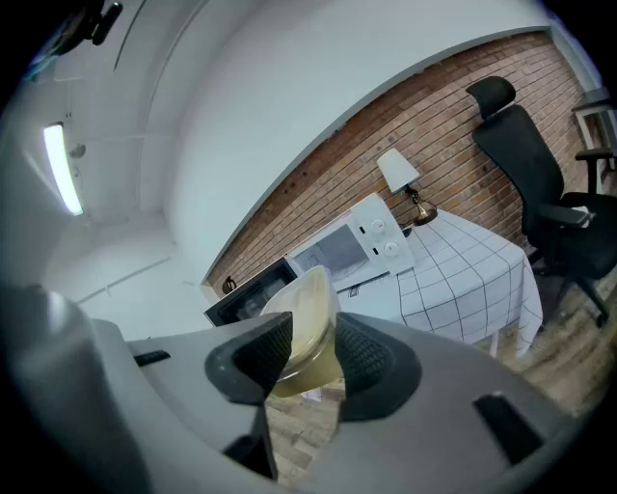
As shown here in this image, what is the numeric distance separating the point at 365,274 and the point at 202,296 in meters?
2.823

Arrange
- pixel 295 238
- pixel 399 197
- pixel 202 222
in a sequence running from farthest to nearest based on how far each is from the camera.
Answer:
pixel 202 222 → pixel 295 238 → pixel 399 197

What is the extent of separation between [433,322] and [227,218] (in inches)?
56.01

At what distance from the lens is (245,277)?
1.622 meters

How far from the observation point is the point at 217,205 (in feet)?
3.851

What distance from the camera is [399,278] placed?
15.42 inches

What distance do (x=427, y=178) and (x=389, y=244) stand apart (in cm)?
58.7

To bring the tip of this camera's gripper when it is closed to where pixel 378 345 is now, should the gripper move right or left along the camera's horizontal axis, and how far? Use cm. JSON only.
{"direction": "right", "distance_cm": 4.1}

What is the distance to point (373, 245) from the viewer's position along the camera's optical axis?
1.408ft

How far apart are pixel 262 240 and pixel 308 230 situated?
484mm

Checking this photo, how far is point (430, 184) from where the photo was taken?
619 millimetres

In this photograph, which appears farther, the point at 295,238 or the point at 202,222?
the point at 202,222

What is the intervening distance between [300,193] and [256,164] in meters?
0.351

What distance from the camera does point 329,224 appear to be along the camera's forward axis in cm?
47.2

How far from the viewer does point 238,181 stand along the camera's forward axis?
0.976 meters

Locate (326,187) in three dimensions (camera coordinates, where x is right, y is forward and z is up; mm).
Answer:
(93, 877, 353)

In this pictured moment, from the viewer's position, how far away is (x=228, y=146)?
2.970 ft

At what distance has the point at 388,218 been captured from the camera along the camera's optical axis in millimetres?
354

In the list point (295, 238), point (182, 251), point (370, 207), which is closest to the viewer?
point (370, 207)

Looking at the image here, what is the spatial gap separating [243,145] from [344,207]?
82.5 cm

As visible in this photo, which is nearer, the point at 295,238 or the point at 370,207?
the point at 370,207

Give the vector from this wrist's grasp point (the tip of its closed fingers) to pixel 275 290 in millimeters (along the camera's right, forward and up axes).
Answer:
(-128, 414, -123)

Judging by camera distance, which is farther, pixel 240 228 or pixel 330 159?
pixel 240 228

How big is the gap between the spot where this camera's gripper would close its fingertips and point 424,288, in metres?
0.335

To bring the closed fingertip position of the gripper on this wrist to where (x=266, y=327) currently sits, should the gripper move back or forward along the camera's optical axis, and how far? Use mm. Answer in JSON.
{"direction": "back", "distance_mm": 27}

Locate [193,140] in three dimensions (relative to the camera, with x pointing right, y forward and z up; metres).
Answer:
(-1.213, 1.059, 1.063)

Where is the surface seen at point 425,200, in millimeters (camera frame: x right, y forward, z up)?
(620, 657, 237)
